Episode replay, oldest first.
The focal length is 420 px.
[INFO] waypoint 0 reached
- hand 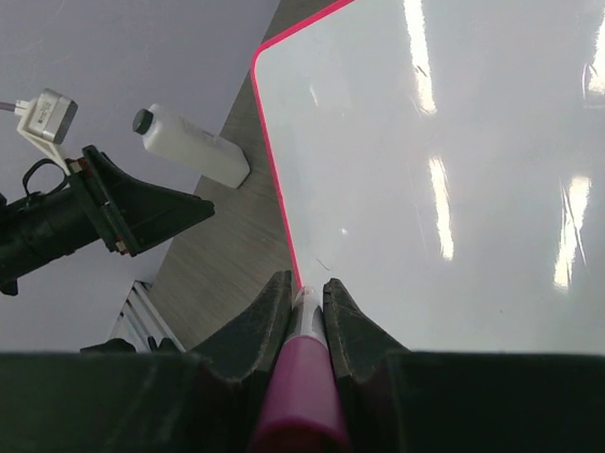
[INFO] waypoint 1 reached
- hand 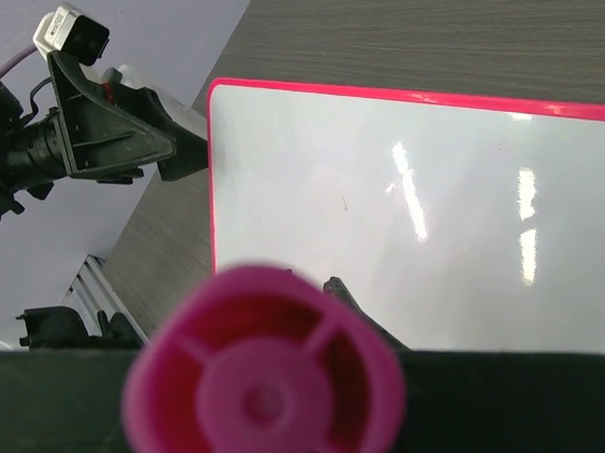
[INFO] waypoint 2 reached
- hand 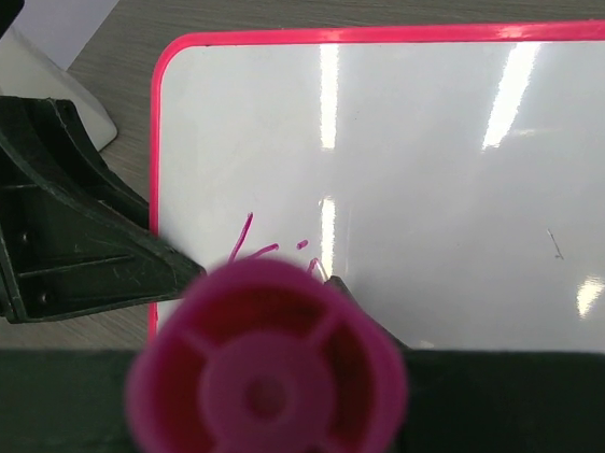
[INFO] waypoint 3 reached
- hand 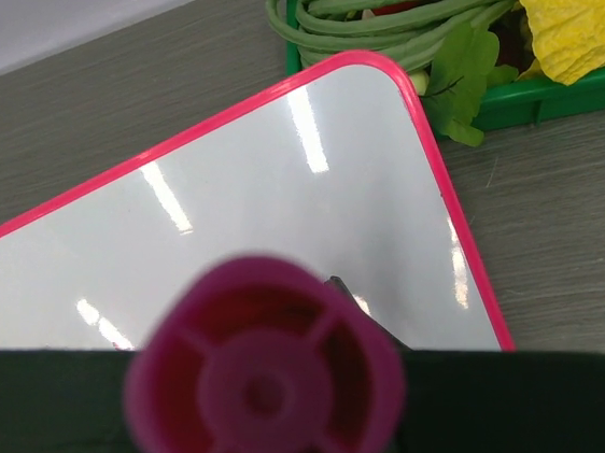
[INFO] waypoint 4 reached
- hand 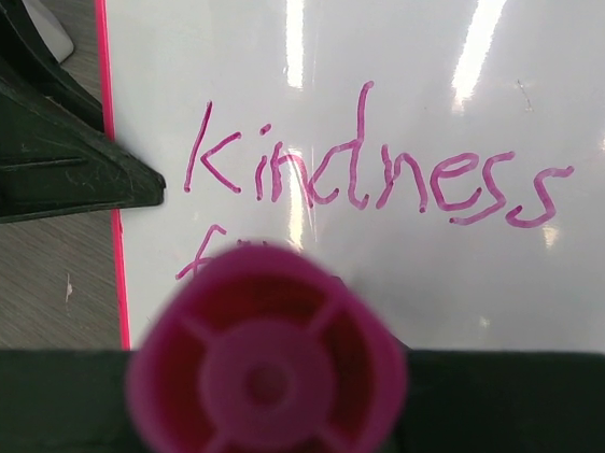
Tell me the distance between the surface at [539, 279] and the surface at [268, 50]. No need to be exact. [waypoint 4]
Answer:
Around 130 millimeters.
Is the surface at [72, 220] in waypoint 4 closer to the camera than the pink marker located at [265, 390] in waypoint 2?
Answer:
No.
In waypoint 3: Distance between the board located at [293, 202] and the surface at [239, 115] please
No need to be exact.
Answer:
Around 46 millimeters.
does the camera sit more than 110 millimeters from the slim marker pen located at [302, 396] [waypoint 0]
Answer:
No.
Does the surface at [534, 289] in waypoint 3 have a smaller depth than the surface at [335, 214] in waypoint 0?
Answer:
Yes.
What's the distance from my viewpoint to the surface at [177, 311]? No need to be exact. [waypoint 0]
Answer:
Around 720 millimeters.
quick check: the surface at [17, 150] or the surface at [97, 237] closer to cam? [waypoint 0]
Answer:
The surface at [97, 237].
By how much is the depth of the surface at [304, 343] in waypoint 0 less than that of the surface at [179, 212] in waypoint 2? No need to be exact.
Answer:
119 millimeters.
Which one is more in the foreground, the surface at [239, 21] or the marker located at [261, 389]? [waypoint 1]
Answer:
The marker located at [261, 389].
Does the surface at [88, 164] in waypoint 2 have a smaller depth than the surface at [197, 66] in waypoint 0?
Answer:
Yes.
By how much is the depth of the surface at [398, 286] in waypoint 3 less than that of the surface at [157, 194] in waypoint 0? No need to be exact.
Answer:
214 millimeters.
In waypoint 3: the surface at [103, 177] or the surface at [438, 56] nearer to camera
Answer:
The surface at [103, 177].
